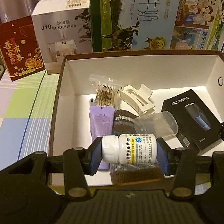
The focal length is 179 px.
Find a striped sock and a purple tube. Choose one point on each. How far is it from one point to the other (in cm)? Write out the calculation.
Striped sock: at (123, 122), depth ≈ 31.6 cm
Purple tube: at (102, 119), depth ≈ 30.8 cm
Difference in the image plane ≈ 3.6 cm
Depth difference = 31.6 − 30.8 = 0.8 cm
Distance = √(difference in the image plane² + depth difference²) = √(3.6² + 0.8²) = 3.7 cm
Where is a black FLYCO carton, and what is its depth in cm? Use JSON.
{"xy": [194, 119], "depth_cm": 32.4}
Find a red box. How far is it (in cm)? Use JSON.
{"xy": [18, 47], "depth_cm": 37.2}
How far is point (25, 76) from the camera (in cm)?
43.5
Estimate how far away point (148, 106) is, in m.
0.349
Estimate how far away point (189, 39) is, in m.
0.480
